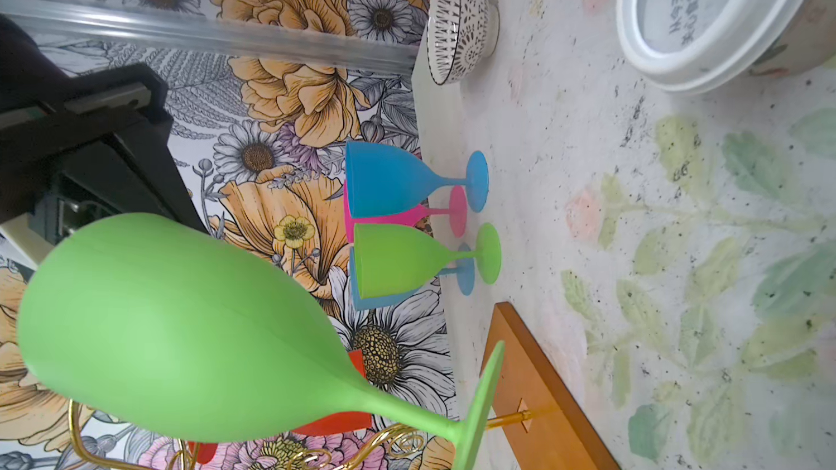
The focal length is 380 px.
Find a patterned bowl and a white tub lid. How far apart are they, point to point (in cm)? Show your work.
Patterned bowl: pixel (463, 17), depth ~ 37.3 cm
White tub lid: pixel (671, 27), depth ~ 15.0 cm
Difference in the image plane ~ 17.7 cm
Depth difference = 37.3 - 15.0 = 22.3 cm
Straight-line distance = sqrt(difference in the image plane**2 + depth difference**2) = sqrt(17.7**2 + 22.3**2) = 28.5 cm
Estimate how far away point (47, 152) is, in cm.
15.0
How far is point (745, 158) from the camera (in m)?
0.193
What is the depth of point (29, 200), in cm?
16.0
